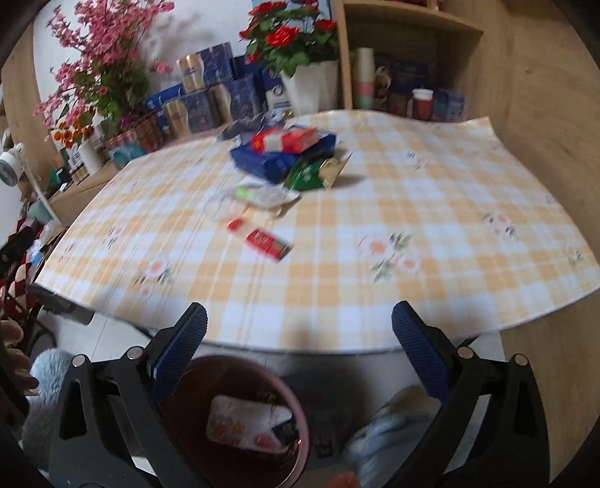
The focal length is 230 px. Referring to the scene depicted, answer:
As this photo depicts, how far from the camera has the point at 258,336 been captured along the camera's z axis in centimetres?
18.4

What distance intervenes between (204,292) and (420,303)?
0.696ft

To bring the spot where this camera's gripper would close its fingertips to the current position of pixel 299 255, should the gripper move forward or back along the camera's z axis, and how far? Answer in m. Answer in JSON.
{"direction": "forward", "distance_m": 0.114}

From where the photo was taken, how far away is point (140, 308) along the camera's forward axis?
21.2 cm

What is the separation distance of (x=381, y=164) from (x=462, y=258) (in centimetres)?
21.5

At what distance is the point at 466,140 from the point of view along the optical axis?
0.44m

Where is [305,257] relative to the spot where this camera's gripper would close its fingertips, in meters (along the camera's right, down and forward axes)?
(0.004, -0.019, 0.111)

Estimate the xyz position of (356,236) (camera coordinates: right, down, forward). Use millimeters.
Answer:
(63, -4, 252)

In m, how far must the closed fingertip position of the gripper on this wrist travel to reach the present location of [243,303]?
0.10

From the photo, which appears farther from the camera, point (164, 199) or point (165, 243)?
point (164, 199)

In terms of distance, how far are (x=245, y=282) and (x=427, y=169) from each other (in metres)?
0.34

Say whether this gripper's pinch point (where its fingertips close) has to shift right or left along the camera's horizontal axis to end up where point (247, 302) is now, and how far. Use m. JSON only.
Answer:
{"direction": "left", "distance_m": 0.051}

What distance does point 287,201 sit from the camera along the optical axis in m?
0.30

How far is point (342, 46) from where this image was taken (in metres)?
0.42

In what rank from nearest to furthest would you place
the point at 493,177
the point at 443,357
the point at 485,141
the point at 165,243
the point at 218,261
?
1. the point at 443,357
2. the point at 218,261
3. the point at 165,243
4. the point at 493,177
5. the point at 485,141

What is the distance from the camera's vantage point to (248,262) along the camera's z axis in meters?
0.24

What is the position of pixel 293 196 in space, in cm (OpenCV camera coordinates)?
(-1.0, -6.0, 30.9)

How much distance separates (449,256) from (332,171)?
0.18 m

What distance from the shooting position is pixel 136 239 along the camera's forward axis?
303 mm

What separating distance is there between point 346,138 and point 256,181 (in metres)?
0.23

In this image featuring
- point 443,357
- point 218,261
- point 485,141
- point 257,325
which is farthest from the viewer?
point 485,141

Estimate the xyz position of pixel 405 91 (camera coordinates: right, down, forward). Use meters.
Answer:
(0.400, -0.568, 0.678)

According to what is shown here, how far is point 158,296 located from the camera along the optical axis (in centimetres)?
22.3

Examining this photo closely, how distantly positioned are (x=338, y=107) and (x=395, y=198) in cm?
46.4

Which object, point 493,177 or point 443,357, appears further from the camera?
point 493,177

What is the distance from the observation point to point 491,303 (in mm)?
166

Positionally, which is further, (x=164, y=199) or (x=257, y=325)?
(x=164, y=199)
